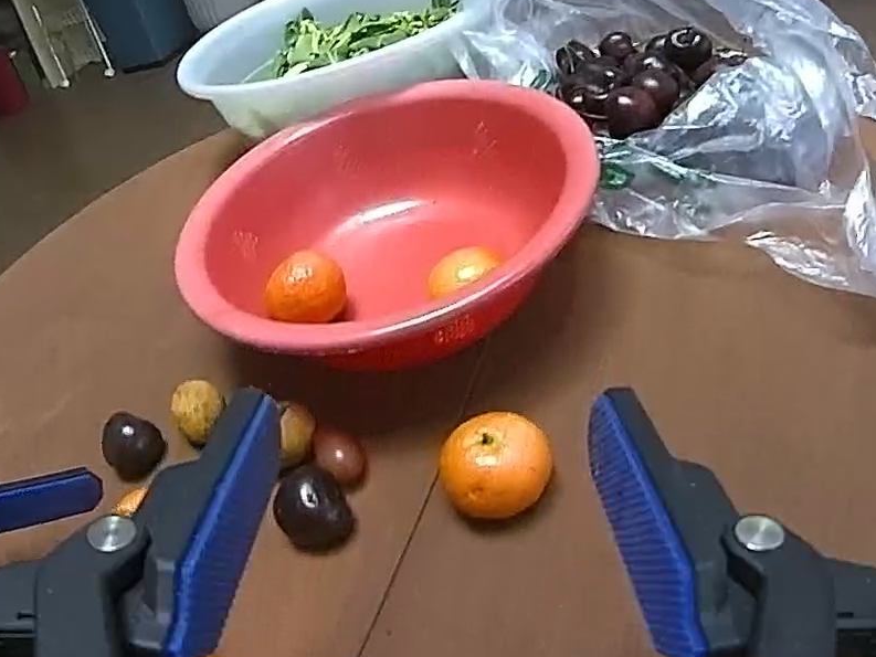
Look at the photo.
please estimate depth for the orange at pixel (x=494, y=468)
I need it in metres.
I'd say 0.206m.

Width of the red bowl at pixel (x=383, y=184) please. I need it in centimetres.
Around 17.8cm across.

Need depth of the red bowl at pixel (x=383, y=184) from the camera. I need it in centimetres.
Somewhere near 38.0cm.

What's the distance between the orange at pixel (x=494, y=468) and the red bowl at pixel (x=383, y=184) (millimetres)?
I get 206mm.

